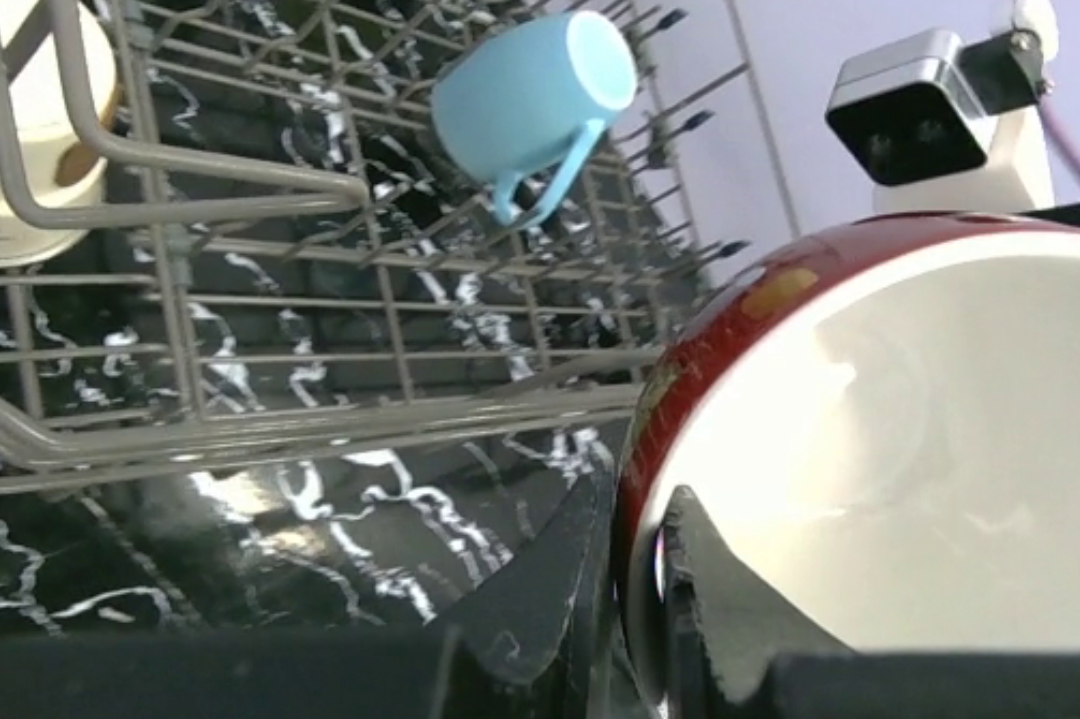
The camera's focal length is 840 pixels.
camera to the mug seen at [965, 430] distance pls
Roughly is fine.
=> About 17cm
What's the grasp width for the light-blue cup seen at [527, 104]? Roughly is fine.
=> About 12cm
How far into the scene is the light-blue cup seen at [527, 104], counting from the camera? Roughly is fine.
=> About 48cm
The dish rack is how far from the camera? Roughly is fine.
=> About 45cm
